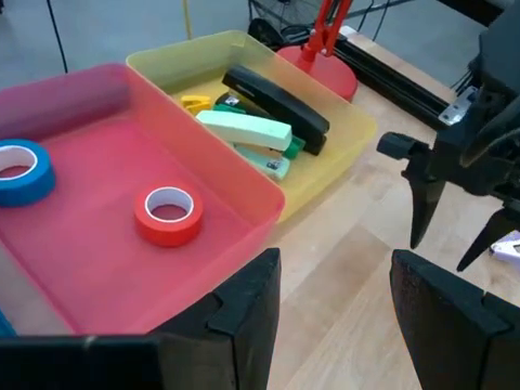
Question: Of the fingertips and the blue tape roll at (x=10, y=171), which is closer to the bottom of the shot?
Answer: The fingertips.

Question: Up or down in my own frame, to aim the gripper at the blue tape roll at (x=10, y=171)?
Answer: down

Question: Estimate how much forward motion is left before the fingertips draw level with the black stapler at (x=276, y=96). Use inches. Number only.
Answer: 14.1

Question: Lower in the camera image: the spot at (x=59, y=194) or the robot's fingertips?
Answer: The robot's fingertips.

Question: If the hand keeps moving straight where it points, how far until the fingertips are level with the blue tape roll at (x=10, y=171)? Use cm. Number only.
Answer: 21.4

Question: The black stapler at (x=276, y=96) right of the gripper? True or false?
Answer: False.

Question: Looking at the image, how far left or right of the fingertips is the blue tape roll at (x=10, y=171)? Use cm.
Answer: left 28.1

